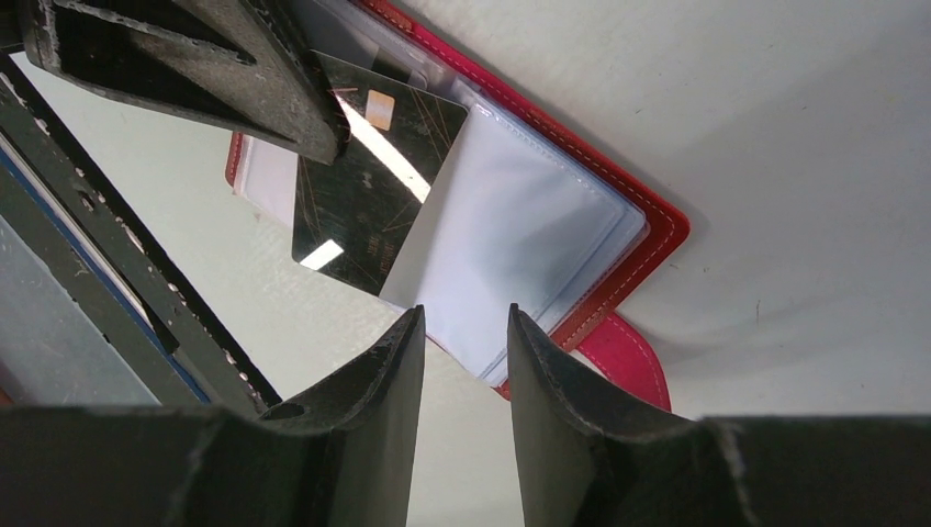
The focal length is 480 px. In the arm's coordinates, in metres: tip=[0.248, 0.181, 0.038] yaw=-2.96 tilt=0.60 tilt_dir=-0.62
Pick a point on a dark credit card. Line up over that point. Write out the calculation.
Dark credit card: pixel (363, 192)
Spot straight below the gripper: (486, 292)
Gap right in the picture ≈ -0.045 m
Gap up in the picture ≈ 0.030 m
Picture right, in the arm's axes = (cos(yaw), sin(yaw)) = (cos(-2.96), sin(-2.96)) = (-0.984, -0.181)
Picture up, in the arm's axes = (-sin(yaw), cos(yaw)) = (0.181, -0.984)
Move = gap right × picture right + gap up × picture up = -0.045 × (-0.984, -0.181) + 0.030 × (0.181, -0.984) = (0.050, -0.021) m
Target = tip + move = (0.248, 0.181) + (0.050, -0.021) = (0.298, 0.160) m
Distance to move = √(0.050² + (-0.021)²) = 0.054 m
Lined up to begin with (within 0.02 m)? 0.054 ≥ 0.02, so no
